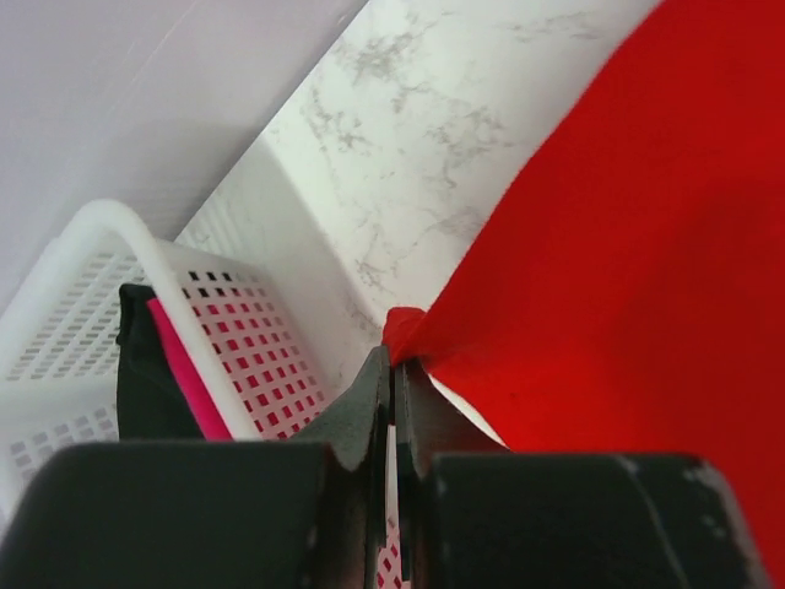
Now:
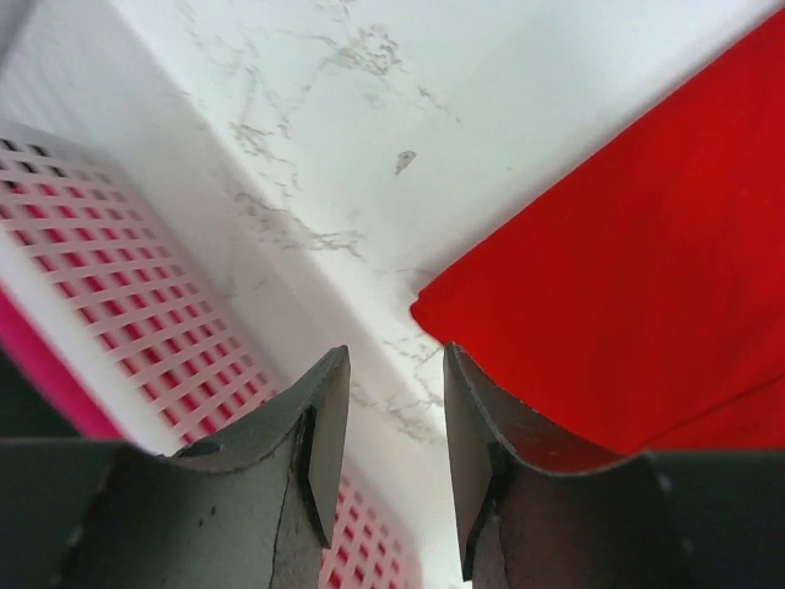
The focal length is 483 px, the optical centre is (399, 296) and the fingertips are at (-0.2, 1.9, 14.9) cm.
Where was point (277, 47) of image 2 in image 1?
[396, 212]
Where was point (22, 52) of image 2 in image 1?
[218, 192]
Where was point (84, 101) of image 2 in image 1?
[254, 230]
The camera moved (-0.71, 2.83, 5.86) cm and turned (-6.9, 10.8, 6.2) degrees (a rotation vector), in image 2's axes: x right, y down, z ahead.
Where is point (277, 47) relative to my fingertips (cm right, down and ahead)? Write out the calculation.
Same point in image 1: (396, 212)
Lens distortion: small
Corrected for the turn = (396, 212) rotated by (6.9, -10.8, -6.2) degrees = (289, 154)
Parallax in y = 154 − 47 = 107 px
Pixels from centre = 154 − 296 = -142 px
Depth = (focal length × move down − pixels from centre × move ahead) ÷ parallax = (483 × 2.83 − (-142) × 5.86) ÷ 107 = (1366.89 − (-832.12)) ÷ 107 = 2199.01 ÷ 107 = 20.6 cm
Right of the camera ≈ -5.3 cm
Down from the camera ≈ -10.8 cm
Offset = (right, down, depth) − fingertips = (-5.3, -10.8, 20.6) − (-0.2, 1.9, 14.9) = (-5.1, -12.7, 5.7) cm
Between the fingers? no
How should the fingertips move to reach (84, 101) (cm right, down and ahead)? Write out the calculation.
Same point in image 1: (254, 230)
Lens distortion: small
Corrected for the turn = (254, 230) rotated by (6.9, -10.8, -6.2) degrees = (132, 185)
Parallax in y = 185 − 101 = 84 px
Pixels from centre = 185 − 296 = -111 px
Depth = (focal length × move down − pixels from centre × move ahead) ÷ parallax = (483 × 2.83 − (-111) × 5.86) ÷ 84 = (1366.89 − (-650.46)) ÷ 84 = 2017.35 ÷ 84 = 24.0 cm
Right of the camera ≈ -15.9 cm
Down from the camera ≈ -9.8 cm
Offset = (right, down, depth) − fingertips = (-15.9, -9.8, 24.0) − (-0.2, 1.9, 14.9) = (-15.7, -11.7, 9.1) cm
Between the fingers? no
